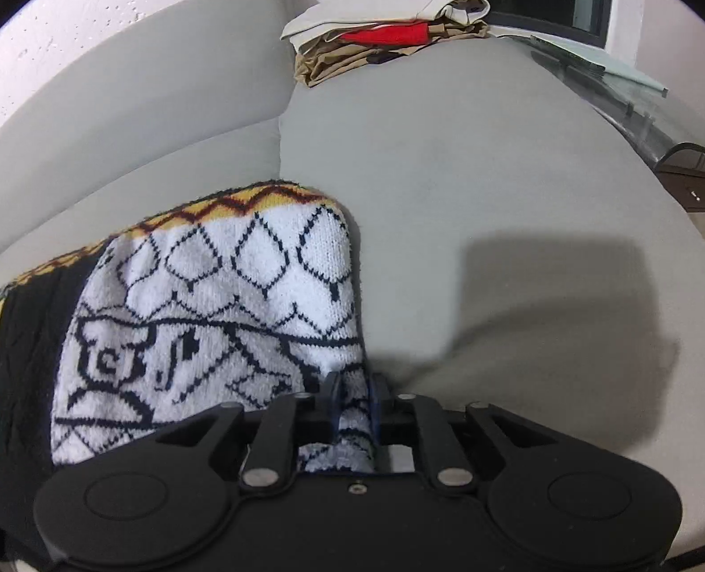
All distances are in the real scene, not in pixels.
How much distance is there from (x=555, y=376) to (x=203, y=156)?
42.7cm

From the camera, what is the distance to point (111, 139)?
390 millimetres

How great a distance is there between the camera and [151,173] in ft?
1.246

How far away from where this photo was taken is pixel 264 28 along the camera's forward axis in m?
0.350

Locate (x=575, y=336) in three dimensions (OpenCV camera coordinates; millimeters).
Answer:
(89, 19, 111)

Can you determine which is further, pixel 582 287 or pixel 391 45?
pixel 391 45

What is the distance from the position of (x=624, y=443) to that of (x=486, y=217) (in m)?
0.122

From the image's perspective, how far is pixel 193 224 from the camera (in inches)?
7.27

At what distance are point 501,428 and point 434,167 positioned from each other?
0.156 m

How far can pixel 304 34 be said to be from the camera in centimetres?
29.4

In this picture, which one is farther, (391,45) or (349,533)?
(391,45)

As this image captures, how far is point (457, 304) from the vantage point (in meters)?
0.141

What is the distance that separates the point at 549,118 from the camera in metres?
0.182

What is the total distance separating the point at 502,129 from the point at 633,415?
7.09 inches

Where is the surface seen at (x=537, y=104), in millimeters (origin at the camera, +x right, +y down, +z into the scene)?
(135, -137, 193)

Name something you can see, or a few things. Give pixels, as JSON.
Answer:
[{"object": "glass table", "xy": [620, 81]}]

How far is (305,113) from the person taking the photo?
1.039 ft

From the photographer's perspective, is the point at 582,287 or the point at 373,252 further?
the point at 373,252
